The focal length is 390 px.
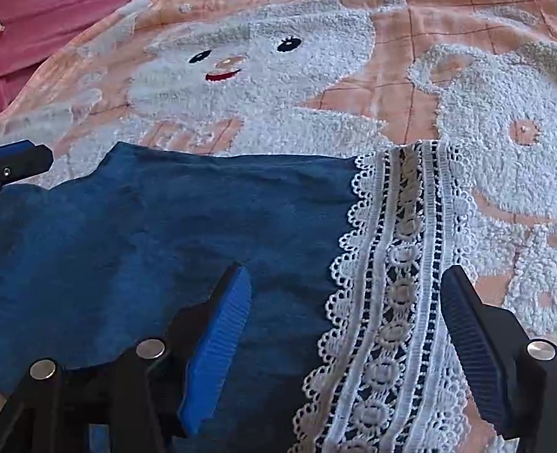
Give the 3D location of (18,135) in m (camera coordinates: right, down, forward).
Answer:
(-0.397, -0.117, 0.477)

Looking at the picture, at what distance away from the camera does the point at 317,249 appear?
0.657 ft

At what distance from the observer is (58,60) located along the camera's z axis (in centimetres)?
64.9

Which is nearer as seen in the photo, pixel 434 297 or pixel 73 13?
pixel 434 297

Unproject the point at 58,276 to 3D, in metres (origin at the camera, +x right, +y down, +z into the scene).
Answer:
(-0.171, 0.043, 0.266)

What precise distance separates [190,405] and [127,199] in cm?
22.3

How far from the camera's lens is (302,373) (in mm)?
172

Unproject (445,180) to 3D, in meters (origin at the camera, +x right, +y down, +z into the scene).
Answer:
(0.083, -0.022, 0.180)

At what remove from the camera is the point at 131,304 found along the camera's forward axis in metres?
0.229

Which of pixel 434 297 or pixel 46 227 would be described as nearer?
pixel 434 297

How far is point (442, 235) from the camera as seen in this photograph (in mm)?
172

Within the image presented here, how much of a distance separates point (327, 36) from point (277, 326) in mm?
316

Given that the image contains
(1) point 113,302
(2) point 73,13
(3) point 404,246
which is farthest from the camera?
(2) point 73,13

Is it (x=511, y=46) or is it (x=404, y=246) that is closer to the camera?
(x=404, y=246)

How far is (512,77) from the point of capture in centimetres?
24.6

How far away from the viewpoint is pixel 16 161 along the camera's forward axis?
0.213m

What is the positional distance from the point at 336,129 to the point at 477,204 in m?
0.123

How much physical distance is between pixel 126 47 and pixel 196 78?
27.0 cm

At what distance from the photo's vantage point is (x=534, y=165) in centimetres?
20.1

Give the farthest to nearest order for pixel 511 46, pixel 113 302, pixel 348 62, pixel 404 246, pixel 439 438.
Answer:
pixel 348 62, pixel 511 46, pixel 113 302, pixel 404 246, pixel 439 438

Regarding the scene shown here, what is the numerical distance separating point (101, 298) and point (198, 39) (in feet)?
1.157

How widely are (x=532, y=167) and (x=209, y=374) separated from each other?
0.713 ft

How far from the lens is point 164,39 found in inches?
20.42
